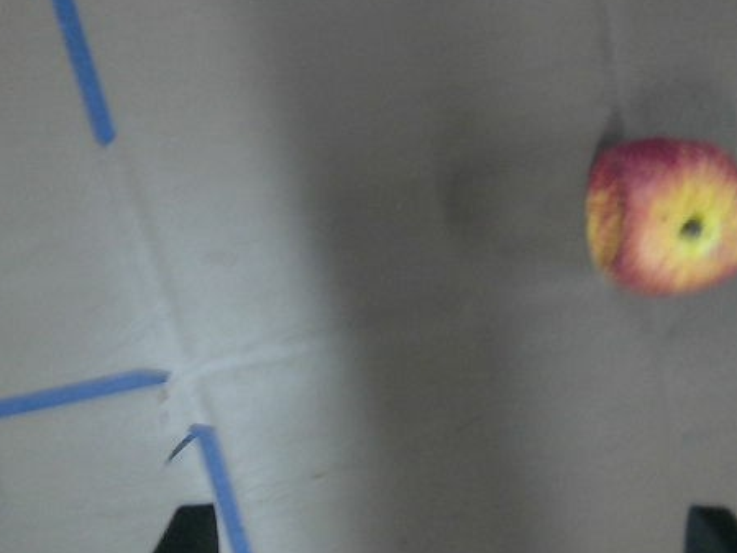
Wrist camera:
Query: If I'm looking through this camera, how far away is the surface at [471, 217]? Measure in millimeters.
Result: 364 millimeters
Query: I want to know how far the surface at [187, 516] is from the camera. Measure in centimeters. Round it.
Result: 14 centimeters
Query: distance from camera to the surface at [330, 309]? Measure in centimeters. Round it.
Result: 37 centimeters
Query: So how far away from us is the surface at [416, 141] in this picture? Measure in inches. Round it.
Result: 14 inches
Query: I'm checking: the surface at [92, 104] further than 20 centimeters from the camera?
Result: yes
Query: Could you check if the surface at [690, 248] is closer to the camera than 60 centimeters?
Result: yes
